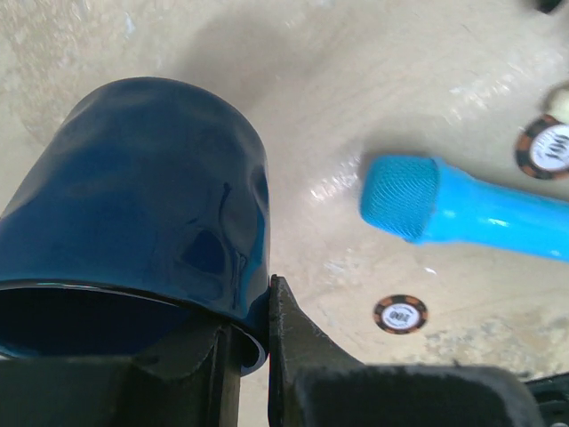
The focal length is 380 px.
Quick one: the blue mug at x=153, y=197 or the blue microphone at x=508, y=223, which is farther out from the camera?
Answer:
the blue microphone
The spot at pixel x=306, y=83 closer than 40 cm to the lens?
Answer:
yes
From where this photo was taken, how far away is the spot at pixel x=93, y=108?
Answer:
11.9 cm
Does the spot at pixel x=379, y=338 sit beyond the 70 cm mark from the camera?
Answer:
no
